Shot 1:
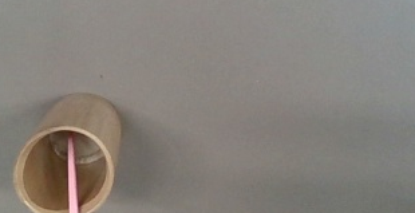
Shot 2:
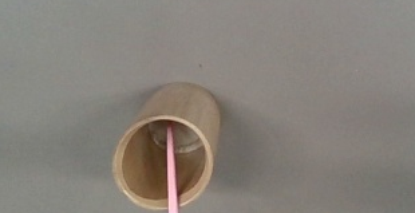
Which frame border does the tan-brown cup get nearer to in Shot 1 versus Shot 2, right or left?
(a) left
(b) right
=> a
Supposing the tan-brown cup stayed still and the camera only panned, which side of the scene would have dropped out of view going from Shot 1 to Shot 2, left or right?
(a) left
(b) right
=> b
